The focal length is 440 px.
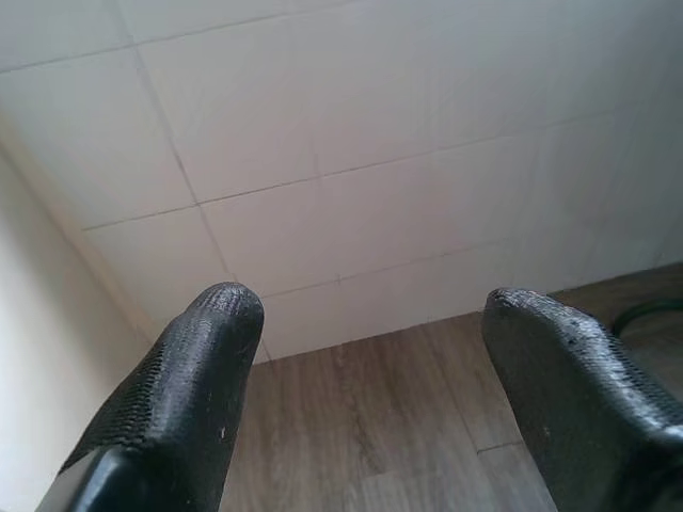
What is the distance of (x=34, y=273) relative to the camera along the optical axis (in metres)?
0.60

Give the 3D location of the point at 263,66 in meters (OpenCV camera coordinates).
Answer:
(-0.109, -0.254, 0.579)

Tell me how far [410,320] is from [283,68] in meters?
0.62

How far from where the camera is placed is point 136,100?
0.58 metres

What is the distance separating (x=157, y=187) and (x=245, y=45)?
257 millimetres

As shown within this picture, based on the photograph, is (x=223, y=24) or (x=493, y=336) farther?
(x=223, y=24)

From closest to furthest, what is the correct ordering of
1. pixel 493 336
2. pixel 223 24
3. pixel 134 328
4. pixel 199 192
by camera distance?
pixel 493 336
pixel 223 24
pixel 199 192
pixel 134 328

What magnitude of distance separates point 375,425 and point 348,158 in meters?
0.51

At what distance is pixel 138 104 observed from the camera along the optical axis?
1.913 feet

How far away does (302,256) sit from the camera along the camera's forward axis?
2.668 feet

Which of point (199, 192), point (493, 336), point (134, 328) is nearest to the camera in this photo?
point (493, 336)

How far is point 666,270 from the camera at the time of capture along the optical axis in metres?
1.02

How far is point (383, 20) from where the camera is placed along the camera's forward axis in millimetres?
569

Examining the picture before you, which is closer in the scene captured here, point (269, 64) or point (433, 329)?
point (269, 64)

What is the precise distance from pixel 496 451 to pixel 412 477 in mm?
158

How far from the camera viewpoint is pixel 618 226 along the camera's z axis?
0.92m

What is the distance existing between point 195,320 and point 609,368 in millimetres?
68

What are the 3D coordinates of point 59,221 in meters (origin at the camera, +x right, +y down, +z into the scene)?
(-0.445, -0.057, 0.678)

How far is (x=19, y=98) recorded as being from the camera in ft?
1.82

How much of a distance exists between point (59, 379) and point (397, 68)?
640 millimetres

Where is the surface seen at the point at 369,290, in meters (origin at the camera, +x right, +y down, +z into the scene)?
(0.052, 0.068, 0.905)

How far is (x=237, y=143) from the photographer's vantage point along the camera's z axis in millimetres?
645

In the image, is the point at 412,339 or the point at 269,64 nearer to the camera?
the point at 269,64
